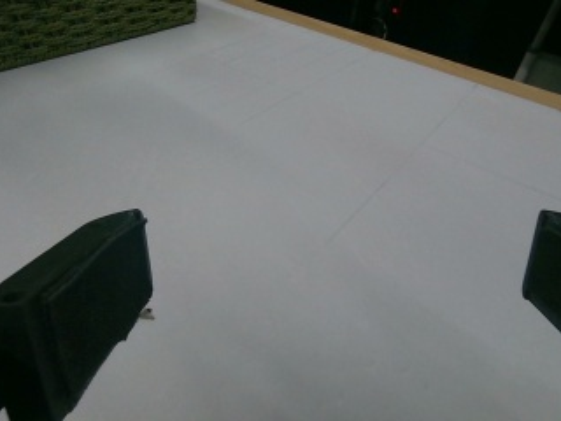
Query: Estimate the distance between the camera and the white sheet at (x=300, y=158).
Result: 271 mm
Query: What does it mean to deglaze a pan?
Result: Loosening browned bits with liquid
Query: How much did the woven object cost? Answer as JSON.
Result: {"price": null, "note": "can't tell from the photo"}
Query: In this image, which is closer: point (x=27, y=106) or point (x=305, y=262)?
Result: Point (x=305, y=262)
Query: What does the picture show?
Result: Two dark gripper fingers are held over a white surface with faint lines, with part of a green woven object at the top left and a light wooden edge at the back.
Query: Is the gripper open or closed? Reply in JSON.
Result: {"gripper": "open"}
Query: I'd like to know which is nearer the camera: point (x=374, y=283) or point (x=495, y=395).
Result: Point (x=495, y=395)
